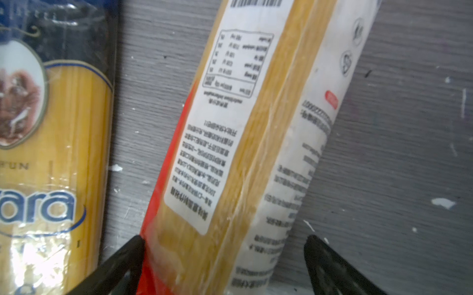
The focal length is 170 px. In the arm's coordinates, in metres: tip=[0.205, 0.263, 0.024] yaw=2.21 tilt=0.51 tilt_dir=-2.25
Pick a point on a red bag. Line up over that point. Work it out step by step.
Red bag: at (230, 127)
Spot straight below the gripper: (224, 243)
Offset right in the picture ≈ 0.006 m
Offset up in the picture ≈ 0.059 m
Picture right, in the arm's axes = (cos(yaw), sin(yaw)) = (cos(2.21), sin(2.21)) = (-0.597, 0.803)
Picture up, in the arm's axes = (-sin(yaw), cos(yaw)) = (-0.803, -0.597)
Move = offset right × picture right + offset up × picture up = 0.006 × (-0.597, 0.803) + 0.059 × (-0.803, -0.597) = (-0.051, -0.030) m
Goal = tip + move = (0.205, 0.263) + (-0.051, -0.030) = (0.154, 0.233) m
Distance to move = √((-0.051)² + (-0.030)²) = 0.059 m
Already lined up (within 0.02 m)? 0.059 ≥ 0.02, so no
